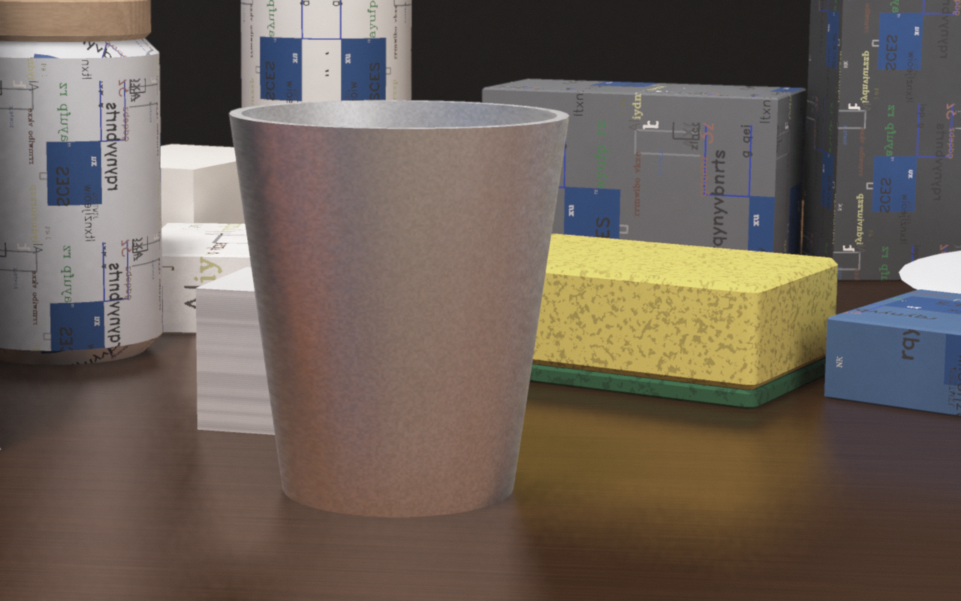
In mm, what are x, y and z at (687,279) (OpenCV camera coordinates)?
(64, -6, 677)

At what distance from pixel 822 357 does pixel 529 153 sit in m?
0.223

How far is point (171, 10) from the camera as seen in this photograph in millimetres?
4430

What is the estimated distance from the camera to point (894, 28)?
905 mm

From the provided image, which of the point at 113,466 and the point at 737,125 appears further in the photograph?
the point at 737,125

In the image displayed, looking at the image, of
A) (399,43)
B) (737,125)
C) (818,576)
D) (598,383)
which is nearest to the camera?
(818,576)

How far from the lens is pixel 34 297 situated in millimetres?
720

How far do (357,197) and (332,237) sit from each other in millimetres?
12

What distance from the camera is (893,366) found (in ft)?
2.211

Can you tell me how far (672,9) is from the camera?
16.436 feet

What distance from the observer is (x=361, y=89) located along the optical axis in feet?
3.598

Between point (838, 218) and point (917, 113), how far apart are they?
55 mm

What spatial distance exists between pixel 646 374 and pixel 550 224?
144 millimetres

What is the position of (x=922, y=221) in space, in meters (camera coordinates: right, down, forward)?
(0.187, -0.033, 0.920)

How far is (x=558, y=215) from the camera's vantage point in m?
0.940

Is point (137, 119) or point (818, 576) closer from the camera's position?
point (818, 576)

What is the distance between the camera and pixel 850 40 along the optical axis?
90.4cm
